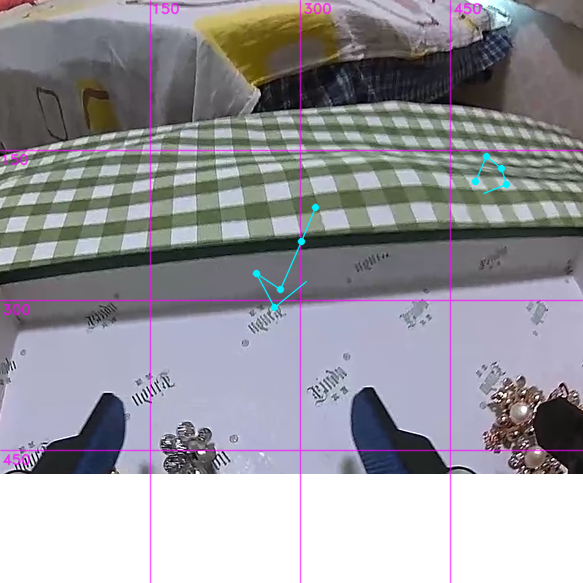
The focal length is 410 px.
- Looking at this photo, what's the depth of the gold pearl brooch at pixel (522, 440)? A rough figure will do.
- 133 millimetres
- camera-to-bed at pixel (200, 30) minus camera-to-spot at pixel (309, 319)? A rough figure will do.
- 192 millimetres
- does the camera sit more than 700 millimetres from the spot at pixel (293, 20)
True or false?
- false
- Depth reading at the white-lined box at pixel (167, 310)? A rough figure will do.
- 178 millimetres
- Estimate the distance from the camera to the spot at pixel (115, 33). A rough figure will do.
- 432 millimetres
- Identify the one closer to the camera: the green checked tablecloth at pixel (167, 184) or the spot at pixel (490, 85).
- the green checked tablecloth at pixel (167, 184)
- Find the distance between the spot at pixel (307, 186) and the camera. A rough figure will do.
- 253 millimetres
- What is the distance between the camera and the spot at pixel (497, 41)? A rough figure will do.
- 1169 millimetres
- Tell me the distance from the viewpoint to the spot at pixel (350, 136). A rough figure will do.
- 357 millimetres
